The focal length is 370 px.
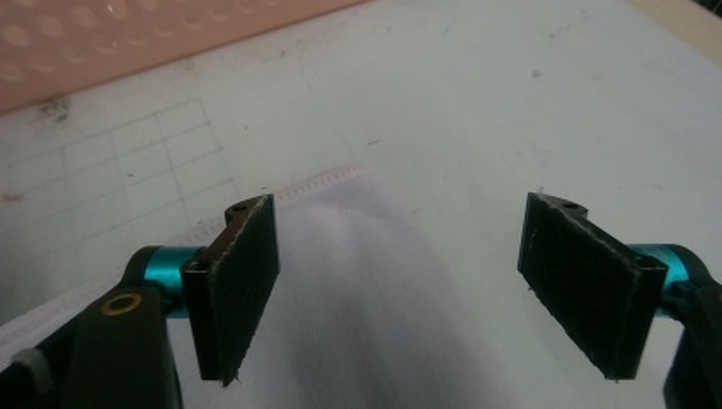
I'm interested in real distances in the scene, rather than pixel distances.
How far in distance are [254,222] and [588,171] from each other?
15.5cm

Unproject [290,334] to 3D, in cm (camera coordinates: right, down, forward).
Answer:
(-2.6, 4.9, 13.9)

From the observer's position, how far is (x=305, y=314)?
0.469ft

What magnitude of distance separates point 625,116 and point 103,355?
227 mm

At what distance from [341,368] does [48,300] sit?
12.1 centimetres

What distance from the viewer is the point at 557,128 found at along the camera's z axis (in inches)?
7.24

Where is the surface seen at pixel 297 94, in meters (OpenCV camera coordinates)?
(-0.034, -0.059, 0.199)

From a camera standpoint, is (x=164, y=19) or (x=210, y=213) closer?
(x=210, y=213)

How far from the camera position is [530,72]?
0.669ft

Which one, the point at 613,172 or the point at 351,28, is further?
the point at 351,28

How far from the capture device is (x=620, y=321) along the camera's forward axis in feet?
0.222

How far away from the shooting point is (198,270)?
0.069 metres

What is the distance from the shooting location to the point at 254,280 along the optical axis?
0.295 feet

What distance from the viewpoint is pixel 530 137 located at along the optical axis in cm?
18.2

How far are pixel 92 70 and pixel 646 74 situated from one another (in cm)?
29.9

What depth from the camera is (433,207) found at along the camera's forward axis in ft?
0.538

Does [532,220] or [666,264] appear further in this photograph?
[532,220]
